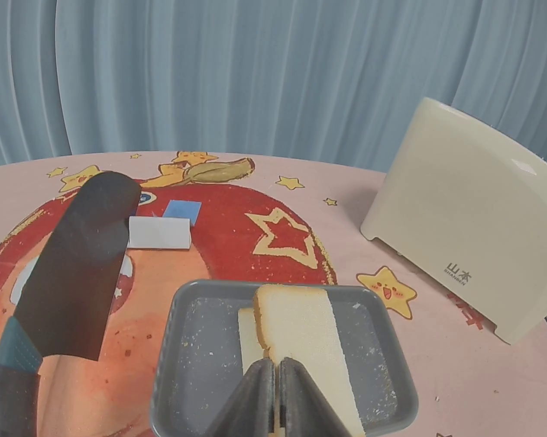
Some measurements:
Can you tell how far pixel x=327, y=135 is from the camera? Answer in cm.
91.8 centimetres.
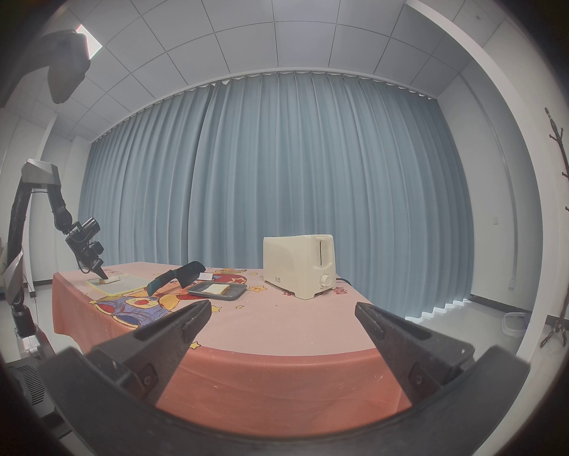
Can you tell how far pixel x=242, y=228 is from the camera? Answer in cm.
129.5 centimetres.
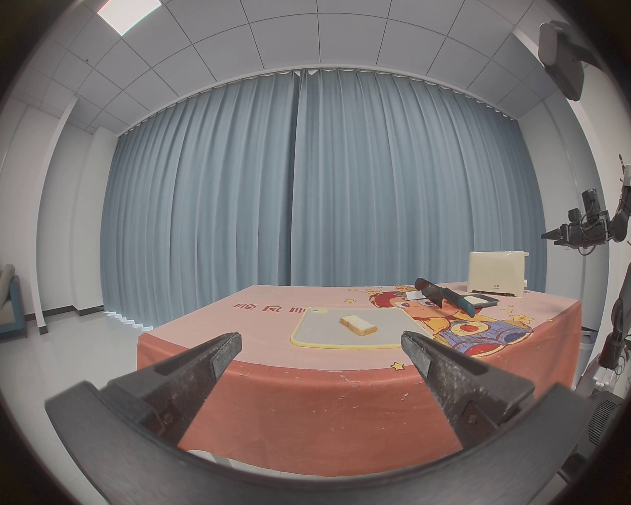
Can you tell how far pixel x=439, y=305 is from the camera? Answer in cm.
41.2 centimetres.
